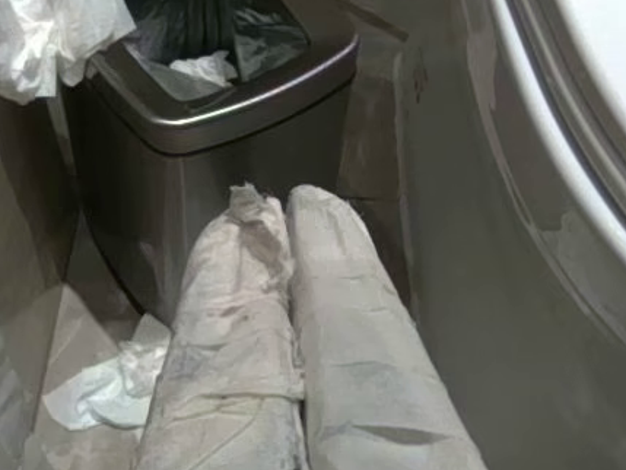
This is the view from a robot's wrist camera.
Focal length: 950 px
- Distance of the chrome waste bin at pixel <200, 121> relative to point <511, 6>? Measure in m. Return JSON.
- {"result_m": 0.204}
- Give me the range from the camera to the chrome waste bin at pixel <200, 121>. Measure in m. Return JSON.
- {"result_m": 0.613}
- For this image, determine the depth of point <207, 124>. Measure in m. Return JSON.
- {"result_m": 0.616}
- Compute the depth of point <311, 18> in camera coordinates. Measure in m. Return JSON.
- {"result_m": 0.685}
